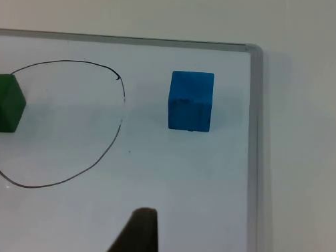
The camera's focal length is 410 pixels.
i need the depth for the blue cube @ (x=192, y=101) I'd say 444 millimetres.
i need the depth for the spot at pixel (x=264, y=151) I'd say 463 millimetres.
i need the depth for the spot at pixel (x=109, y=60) I'd say 570 millimetres.
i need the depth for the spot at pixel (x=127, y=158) I'd say 459 millimetres.
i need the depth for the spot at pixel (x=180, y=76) I'd say 470 millimetres.
